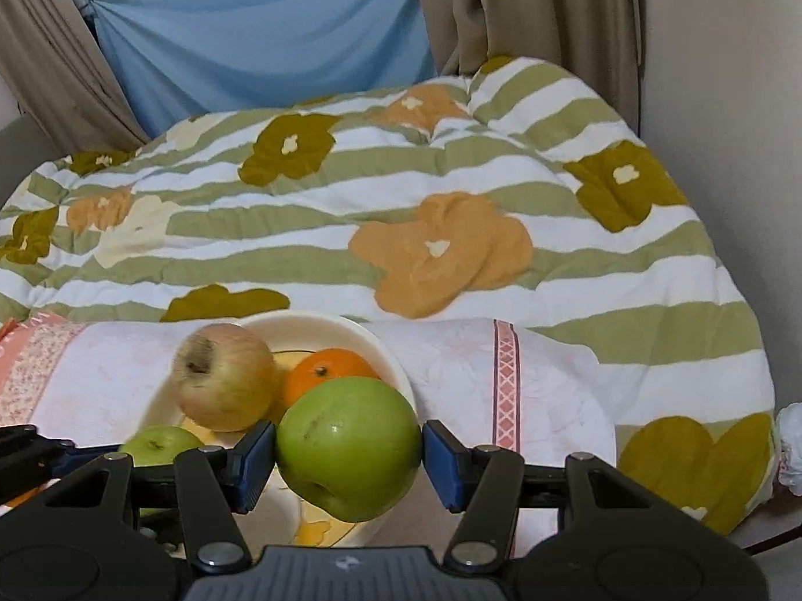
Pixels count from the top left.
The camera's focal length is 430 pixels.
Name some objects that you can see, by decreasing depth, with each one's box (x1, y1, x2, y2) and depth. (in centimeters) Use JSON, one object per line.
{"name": "orange fruit", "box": [281, 348, 379, 408], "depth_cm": 25.5}
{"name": "white plate", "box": [139, 311, 416, 556], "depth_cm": 24.5}

